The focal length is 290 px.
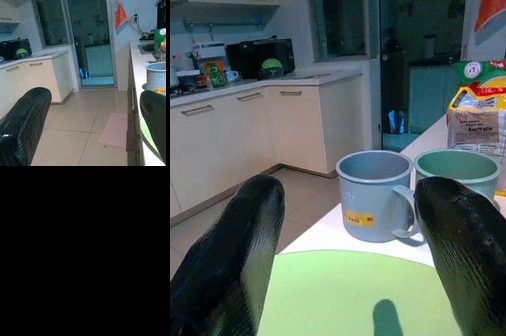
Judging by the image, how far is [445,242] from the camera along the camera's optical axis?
0.08 metres

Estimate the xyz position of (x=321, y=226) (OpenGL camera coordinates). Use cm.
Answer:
(-2.0, -7.2, -35.3)

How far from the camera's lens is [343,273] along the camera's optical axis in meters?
0.26

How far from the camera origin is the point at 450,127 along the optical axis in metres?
0.38

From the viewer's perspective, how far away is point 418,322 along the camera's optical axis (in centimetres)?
21.2

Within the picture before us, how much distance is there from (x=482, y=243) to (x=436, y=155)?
28.2 centimetres

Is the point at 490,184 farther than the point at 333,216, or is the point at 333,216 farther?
the point at 333,216

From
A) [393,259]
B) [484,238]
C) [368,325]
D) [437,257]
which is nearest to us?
[484,238]

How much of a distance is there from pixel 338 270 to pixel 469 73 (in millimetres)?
353

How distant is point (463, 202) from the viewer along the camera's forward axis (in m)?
0.08

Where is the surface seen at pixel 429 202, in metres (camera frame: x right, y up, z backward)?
(0.028, -0.011, -0.090)

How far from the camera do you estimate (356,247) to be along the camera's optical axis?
1.028 feet

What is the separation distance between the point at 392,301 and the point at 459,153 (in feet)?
0.61

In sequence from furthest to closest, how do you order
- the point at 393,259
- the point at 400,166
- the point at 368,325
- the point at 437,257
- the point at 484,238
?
the point at 400,166, the point at 393,259, the point at 368,325, the point at 437,257, the point at 484,238

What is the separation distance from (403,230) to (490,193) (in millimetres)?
92

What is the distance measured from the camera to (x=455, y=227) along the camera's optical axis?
0.07 m

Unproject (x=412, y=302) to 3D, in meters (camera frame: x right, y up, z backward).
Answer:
(0.058, -0.106, -0.228)

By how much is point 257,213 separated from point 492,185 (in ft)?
0.86

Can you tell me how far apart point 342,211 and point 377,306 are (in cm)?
11.9

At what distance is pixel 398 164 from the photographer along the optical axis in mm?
333

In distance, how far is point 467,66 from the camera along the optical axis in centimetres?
43.9

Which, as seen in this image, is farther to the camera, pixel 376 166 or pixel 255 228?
pixel 376 166
